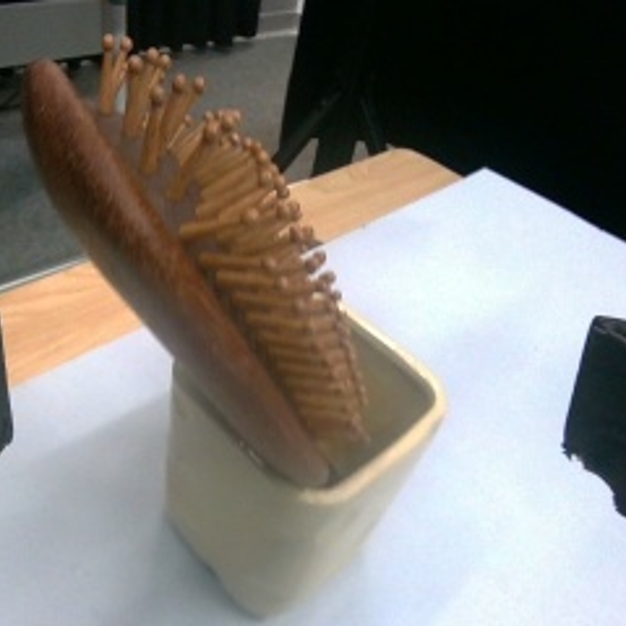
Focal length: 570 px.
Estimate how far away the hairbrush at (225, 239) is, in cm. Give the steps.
Physical span: about 3.7 cm
Edges: (131, 307), (288, 195)
Apparent span = sqrt((288 - 131)^2 + (307 - 195)^2) = 193 px
Depth = focal length * physical span / apparent span = 570 * 3.7 / 193 = 10.9 cm
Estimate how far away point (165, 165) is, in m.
0.107
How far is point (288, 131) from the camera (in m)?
1.507
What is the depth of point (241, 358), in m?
0.110
